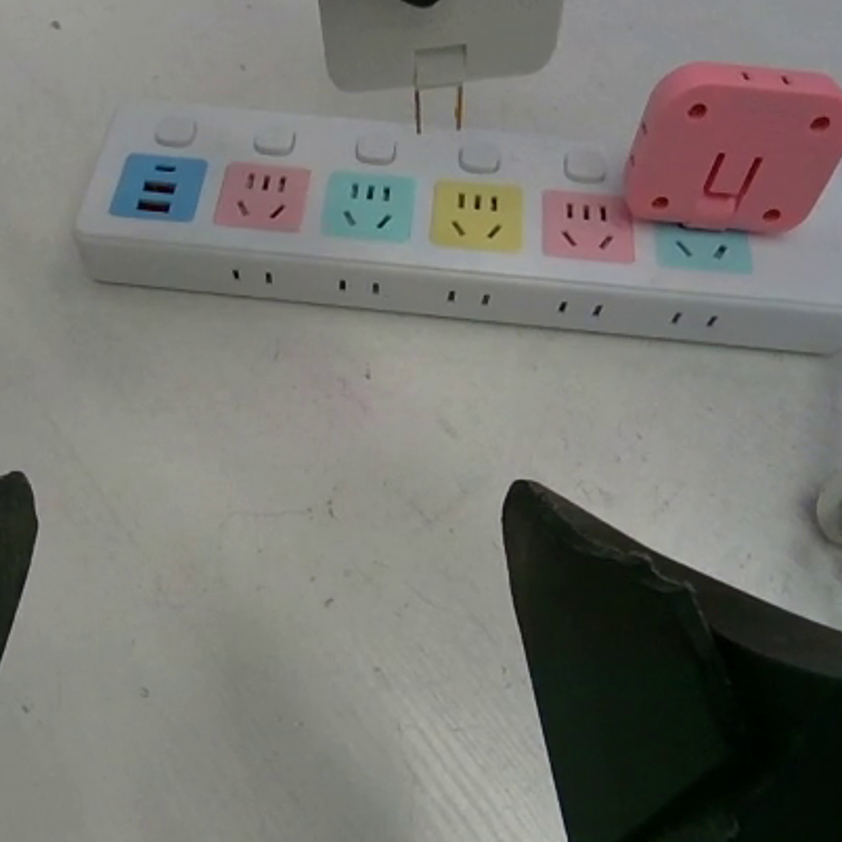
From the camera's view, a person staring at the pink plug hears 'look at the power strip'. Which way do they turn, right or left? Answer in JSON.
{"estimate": "left"}

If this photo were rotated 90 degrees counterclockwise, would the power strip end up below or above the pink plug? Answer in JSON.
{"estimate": "below"}

